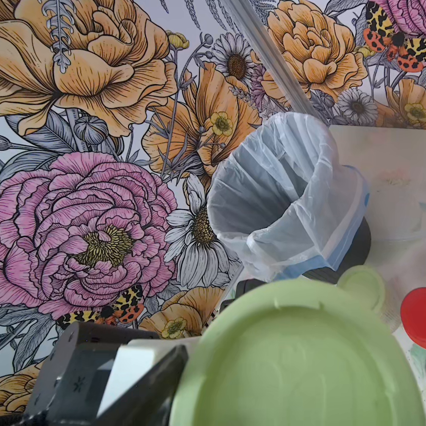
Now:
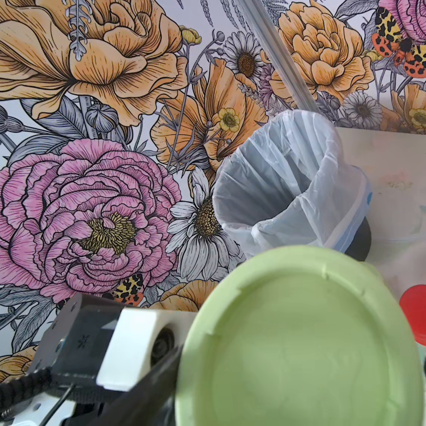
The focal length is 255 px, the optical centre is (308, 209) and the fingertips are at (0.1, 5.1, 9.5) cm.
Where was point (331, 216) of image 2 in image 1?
[327, 222]
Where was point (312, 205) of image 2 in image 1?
[308, 212]
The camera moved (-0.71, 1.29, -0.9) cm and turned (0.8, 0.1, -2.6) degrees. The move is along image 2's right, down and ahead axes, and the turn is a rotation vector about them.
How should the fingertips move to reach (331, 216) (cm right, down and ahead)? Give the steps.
Match in image 1: (327, 222)
Lens distortion: small
Without the rotation = (327, 222) rotated by (-0.8, -0.1, 2.6) degrees = (326, 226)
Disparity in y = 226 - 216 = 10 px
Pixels from centre = 226 - 209 = 17 px
Depth = (focal length × move down - pixels from centre × move ahead) / disparity = (255 × 1.29 - 17 × (-0.9)) / 10 = (328.95 - (-15.3)) / 10 = 344.25 / 10 = 34.4 cm
Right of the camera = (x - centre x) × depth / focal length = (331 - 308) × 34.4 / 255 = 3.1 cm
Down from the camera = (y - centre y) × depth / focal length = (216 - 209) × 34.4 / 255 = 0.9 cm
Offset = (right, down, depth) - fingertips = (3.1, 0.9, 34.4) - (0.1, 5.1, 9.5) = (3.0, -4.2, 24.9) cm
Would closing now pinch that exact spot? no
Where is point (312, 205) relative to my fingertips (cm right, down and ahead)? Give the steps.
Match in image 1: (308, 212)
Lens distortion: small, but non-square pixels can throw off triangulation
Estimated depth ≈ 33.4 cm
Right of the camera = (x - centre x) × depth / focal length = (312 - 308) × 33.4 / 255 = 0.5 cm
Down from the camera = (y - centre y) × depth / focal length = (205 - 209) × 33.4 / 255 = -0.5 cm
Offset = (right, down, depth) - fingertips = (0.5, -0.5, 33.4) - (0.1, 5.1, 9.5) = (0.4, -5.6, 23.9) cm
Would closing now pinch that exact spot? no
